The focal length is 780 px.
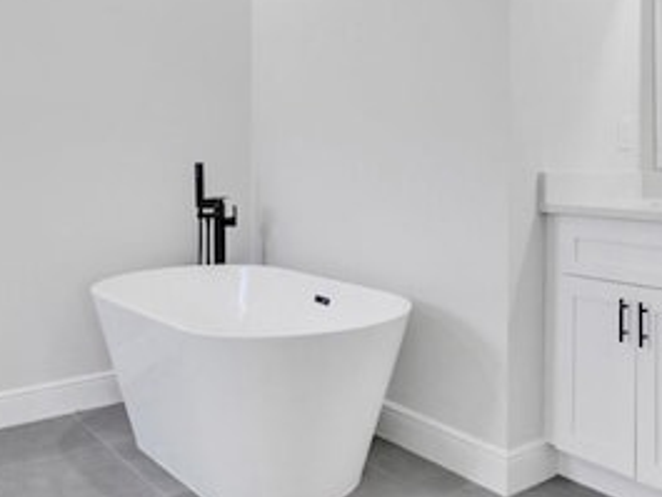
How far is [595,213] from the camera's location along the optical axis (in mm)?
2320

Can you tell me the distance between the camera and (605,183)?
2588 millimetres

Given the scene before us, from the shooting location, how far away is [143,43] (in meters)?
3.62

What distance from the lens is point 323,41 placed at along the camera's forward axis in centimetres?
330

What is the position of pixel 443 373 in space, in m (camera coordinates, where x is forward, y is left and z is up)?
(2.76, -0.40, -0.43)

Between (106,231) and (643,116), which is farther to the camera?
(106,231)

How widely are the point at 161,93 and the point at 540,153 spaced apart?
1.92 meters

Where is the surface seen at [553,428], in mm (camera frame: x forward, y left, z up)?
(2551, -737, -588)

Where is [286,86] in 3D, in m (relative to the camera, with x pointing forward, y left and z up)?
(3.61, 0.19, 0.75)

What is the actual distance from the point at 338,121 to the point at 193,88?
88 centimetres

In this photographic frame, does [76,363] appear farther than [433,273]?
Yes

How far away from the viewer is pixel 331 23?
323 centimetres

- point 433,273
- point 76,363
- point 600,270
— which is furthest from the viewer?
point 76,363

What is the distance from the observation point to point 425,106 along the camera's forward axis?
8.96ft

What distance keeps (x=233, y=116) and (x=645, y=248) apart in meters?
2.27

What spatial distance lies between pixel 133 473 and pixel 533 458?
4.40ft

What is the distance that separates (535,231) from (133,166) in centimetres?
193

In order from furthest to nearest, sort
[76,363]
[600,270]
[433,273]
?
[76,363] > [433,273] > [600,270]

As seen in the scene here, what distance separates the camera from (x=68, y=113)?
3.49m

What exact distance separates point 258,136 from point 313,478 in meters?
1.88

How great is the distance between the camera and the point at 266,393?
235 cm

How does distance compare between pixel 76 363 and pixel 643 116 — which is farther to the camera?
pixel 76 363

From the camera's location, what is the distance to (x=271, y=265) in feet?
12.4
